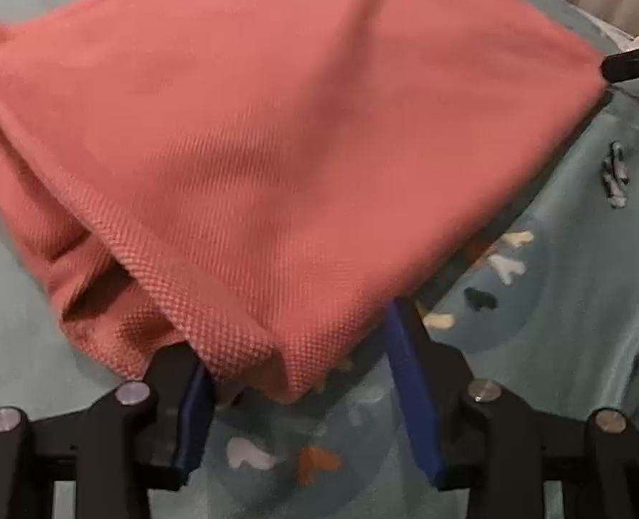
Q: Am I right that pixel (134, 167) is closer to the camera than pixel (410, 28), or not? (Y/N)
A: Y
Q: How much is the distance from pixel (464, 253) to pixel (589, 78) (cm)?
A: Approx. 19.4 cm
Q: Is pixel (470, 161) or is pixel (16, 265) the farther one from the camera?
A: Pixel (470, 161)
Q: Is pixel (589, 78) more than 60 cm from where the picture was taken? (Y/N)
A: N
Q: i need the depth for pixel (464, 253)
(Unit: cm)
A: Approx. 17.3 cm
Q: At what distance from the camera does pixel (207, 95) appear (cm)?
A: Approx. 16.7 cm
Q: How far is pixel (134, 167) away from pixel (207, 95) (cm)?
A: Approx. 4.7 cm
